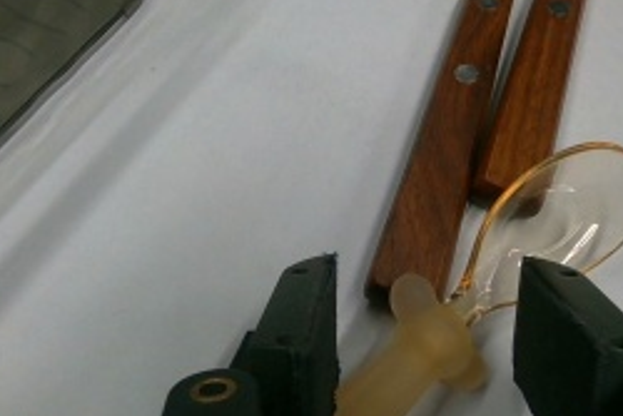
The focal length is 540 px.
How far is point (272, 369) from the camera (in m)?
0.07
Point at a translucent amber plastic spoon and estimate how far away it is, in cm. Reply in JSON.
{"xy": [566, 215], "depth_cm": 12.8}
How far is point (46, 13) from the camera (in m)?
0.13
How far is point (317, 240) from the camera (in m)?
0.13
